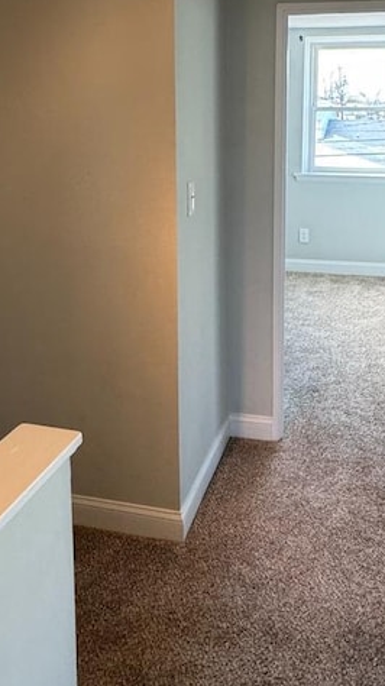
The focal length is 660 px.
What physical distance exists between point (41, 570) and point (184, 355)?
113 centimetres

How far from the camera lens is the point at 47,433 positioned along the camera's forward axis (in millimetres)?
1607

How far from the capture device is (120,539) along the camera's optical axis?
2.76m

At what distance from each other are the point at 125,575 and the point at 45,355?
85 cm

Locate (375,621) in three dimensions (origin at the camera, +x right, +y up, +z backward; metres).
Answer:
(0.60, -0.87, -2.31)

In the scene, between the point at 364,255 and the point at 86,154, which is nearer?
the point at 86,154

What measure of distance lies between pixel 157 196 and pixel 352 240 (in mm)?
4290

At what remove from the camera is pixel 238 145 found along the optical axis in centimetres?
291

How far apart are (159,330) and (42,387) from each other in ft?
1.86

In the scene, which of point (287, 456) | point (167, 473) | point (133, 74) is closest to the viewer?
point (133, 74)

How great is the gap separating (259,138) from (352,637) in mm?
1950

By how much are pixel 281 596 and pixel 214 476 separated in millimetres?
769

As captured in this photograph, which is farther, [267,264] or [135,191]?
[267,264]

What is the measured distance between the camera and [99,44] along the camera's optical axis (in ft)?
6.99

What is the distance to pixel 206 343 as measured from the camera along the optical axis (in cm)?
285

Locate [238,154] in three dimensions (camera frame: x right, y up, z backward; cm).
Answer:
(21, 88, -292)

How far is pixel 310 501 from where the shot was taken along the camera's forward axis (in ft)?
9.62

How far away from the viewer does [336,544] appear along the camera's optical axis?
2680 millimetres

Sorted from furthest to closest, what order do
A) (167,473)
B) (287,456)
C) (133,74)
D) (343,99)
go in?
(343,99)
(287,456)
(167,473)
(133,74)

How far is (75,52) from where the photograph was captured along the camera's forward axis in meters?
2.17

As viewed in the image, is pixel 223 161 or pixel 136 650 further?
pixel 223 161

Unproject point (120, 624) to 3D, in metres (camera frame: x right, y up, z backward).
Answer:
(-0.22, -0.87, -2.34)

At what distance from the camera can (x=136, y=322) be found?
2.47 metres
